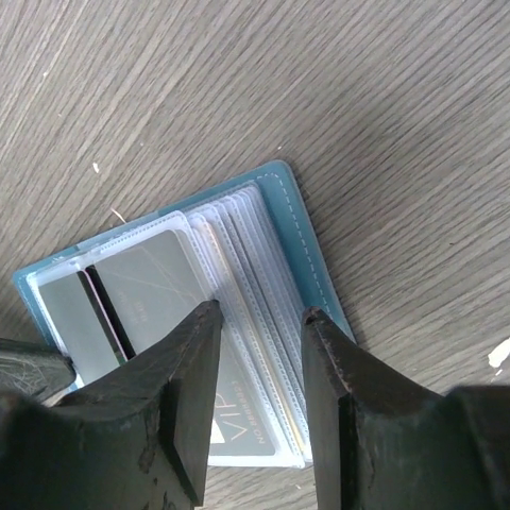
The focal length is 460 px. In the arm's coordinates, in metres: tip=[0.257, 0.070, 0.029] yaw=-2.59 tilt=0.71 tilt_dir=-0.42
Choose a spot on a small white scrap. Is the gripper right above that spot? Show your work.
Small white scrap: pixel (504, 350)
Going straight down, the gripper lands at: (259, 316)
Gap right in the image ≈ 0.073 m
Gap up in the image ≈ -0.006 m
Image right, in the arm's axes = (cos(yaw), sin(yaw)) = (cos(-2.59), sin(-2.59)) = (-0.852, -0.524)
Image up, in the arm's axes = (-sin(yaw), cos(yaw)) = (0.524, -0.852)
Move = gap right × image right + gap up × image up = 0.073 × (-0.852, -0.524) + (-0.006) × (0.524, -0.852) = (-0.065, -0.033) m
Target = tip + move = (0.257, 0.070) + (-0.065, -0.033) = (0.192, 0.037) m
Distance to move = √((-0.065)² + (-0.033)²) = 0.073 m
Lined up (within 0.02 m)? 0.073 ≥ 0.02, so no
